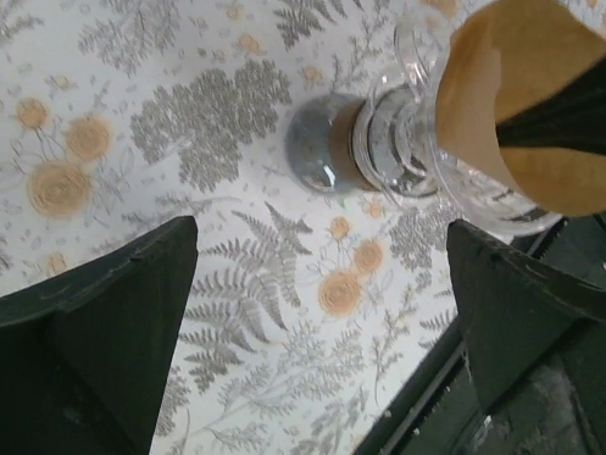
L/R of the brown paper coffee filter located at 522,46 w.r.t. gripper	right
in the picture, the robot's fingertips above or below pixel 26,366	above
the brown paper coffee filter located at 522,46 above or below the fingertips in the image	above
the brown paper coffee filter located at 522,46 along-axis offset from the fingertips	0.10m
